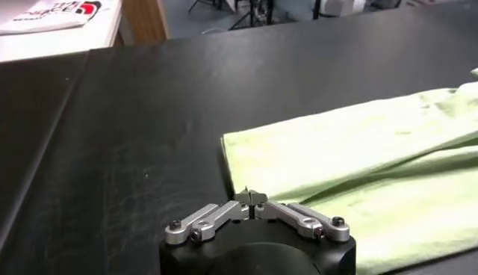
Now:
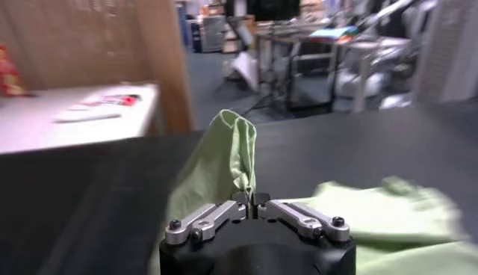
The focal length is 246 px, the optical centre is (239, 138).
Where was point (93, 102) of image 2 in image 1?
[43, 10]
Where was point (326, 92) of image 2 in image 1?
[310, 9]
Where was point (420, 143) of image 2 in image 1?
[414, 46]
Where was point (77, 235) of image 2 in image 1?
[51, 147]
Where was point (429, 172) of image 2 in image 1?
[420, 72]
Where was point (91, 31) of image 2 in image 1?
out of view
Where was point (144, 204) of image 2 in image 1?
[123, 114]
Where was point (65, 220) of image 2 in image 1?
[34, 133]
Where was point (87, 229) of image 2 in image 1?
[62, 141]
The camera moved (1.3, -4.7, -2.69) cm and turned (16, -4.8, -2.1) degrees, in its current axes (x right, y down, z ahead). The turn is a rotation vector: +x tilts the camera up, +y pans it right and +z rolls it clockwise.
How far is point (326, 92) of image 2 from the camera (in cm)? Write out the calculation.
Match in image 1: (310, 9)
Lens distortion: small
With the camera's turn undone = (310, 9) rotated by (-16, 4.8, 2.1) degrees = (328, 88)
Shift in y = 88 − 92 = -4 px, too small to triangulate
Depth by eye ≈ 316.3 cm
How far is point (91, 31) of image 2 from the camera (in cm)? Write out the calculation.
Match in image 1: out of view, so can't triangulate
Depth by eye ≈ 113.3 cm
